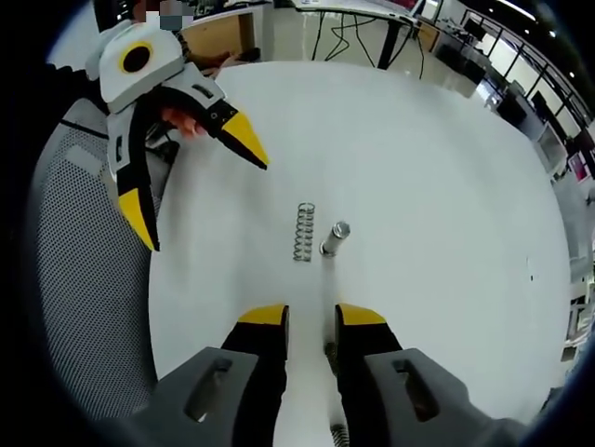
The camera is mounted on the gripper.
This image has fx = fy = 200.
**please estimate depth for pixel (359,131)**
About 0.235 m

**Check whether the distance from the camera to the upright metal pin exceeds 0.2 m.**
No

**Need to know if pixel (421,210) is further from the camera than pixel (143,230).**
Yes

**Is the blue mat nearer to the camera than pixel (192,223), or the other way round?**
Not visible

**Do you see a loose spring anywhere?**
Yes

